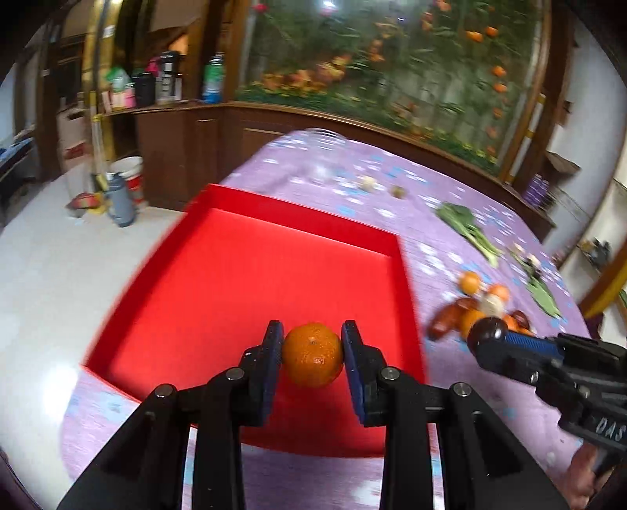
[INFO] deeper of the orange mandarin at x=312, y=354 and the red tray at x=255, y=274: the red tray
[INFO] which farther the spot at x=495, y=163 or the spot at x=301, y=374: the spot at x=495, y=163
[INFO] depth to the spot at x=383, y=86: 40.3 inches
[INFO] the spot at x=164, y=285 distance from lens: 7.2 inches
[INFO] the spot at x=499, y=180 z-depth: 45.9 inches
